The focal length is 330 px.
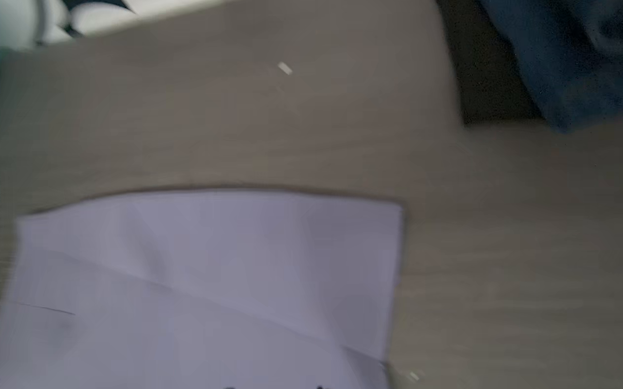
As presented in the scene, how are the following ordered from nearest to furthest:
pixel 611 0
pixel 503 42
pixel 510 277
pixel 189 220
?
pixel 611 0 < pixel 510 277 < pixel 503 42 < pixel 189 220

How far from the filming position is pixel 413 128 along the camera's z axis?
29.9cm

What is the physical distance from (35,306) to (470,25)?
48.4cm

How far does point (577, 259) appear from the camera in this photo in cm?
24.3

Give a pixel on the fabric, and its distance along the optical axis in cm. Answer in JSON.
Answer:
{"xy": [195, 318], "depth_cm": 28.0}

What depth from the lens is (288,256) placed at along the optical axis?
0.283 metres

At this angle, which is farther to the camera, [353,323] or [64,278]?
[64,278]

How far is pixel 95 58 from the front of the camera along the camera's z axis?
1.373 ft

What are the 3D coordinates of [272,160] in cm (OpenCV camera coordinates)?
(-3.9, -2.9, 31.6)

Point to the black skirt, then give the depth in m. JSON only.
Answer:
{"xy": [487, 72], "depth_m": 0.271}

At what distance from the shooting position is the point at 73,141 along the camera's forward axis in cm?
38.0

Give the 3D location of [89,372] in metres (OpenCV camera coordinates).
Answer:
(-0.209, 0.157, 0.282)

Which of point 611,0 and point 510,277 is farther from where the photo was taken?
point 510,277

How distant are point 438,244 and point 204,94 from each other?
0.900 feet

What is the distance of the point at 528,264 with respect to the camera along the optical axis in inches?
9.74

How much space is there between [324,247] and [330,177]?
0.196 ft

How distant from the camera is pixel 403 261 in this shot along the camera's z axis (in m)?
0.264

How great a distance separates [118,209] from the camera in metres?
0.334

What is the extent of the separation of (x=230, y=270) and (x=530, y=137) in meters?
0.263
